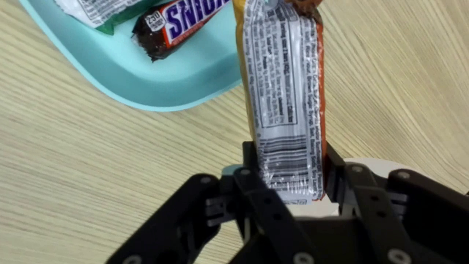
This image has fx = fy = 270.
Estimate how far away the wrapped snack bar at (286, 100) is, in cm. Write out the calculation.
Actual size ≈ 4.0 cm
Edge pixels: (246, 103), (324, 99)
Size in the image = √((324 - 246)² + (103 - 99)²) = 78 px
Depth = focal length · actual size / size in the image = 270 · 4.0 / 78 = 13.8 cm
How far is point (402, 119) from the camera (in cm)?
33.9
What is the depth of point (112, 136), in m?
0.224
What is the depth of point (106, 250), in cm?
26.8
